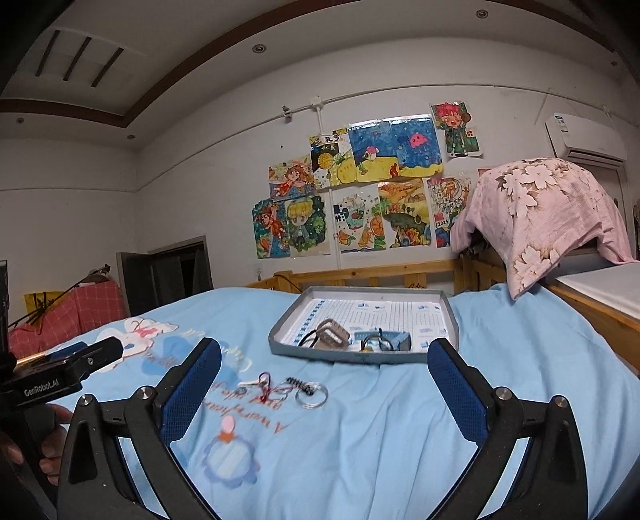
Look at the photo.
1. Are the camera and the surface at (x=274, y=433) more than 14 cm apart?
(1) No
(2) Yes
(2) Yes
2. From where the camera is, is the wooden bed rail located at (x=379, y=273) the more distant one compared to the blue strap located at (x=394, y=338)?
(1) Yes
(2) No
(1) Yes
3. Camera-to-surface at (x=393, y=116) range?
(1) 117 cm
(2) 57 cm
(1) 117 cm
4. The grey tray located at (x=352, y=355): less than 70 cm from camera?
(1) No
(2) Yes
(2) Yes
